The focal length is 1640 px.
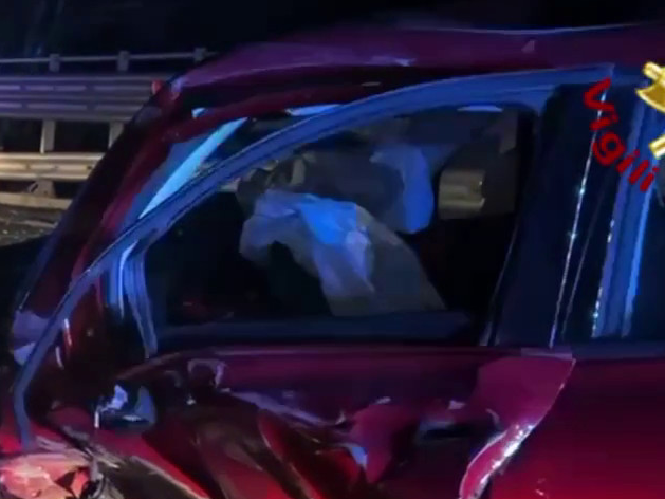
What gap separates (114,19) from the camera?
1437 inches

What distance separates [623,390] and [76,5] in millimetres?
34458

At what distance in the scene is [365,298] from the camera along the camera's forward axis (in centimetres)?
351

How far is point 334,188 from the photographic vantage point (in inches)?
153

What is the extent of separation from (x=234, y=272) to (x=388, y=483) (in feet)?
3.57

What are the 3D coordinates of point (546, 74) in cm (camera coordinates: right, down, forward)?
(37, -30, 301)

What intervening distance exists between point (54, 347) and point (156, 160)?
0.48 m

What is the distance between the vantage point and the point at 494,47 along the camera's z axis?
123 inches

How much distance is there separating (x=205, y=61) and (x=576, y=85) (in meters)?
0.95

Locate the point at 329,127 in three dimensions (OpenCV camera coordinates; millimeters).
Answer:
(-9, -219, 3004)

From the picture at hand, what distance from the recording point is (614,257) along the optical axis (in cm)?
293

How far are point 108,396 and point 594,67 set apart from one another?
111 centimetres

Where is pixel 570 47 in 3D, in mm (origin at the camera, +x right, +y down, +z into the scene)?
(414, -357, 3055)

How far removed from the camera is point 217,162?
3.59 meters

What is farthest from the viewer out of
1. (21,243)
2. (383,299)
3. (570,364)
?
(21,243)

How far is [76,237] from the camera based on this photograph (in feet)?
11.7

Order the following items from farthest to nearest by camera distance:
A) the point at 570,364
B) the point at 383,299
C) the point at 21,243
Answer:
the point at 21,243 > the point at 383,299 > the point at 570,364

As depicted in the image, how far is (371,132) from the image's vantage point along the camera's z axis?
391 cm

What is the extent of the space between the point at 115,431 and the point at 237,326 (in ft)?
1.35

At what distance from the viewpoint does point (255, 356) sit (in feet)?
10.4

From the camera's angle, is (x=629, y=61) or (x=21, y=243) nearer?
(x=629, y=61)

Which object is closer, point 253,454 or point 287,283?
point 253,454
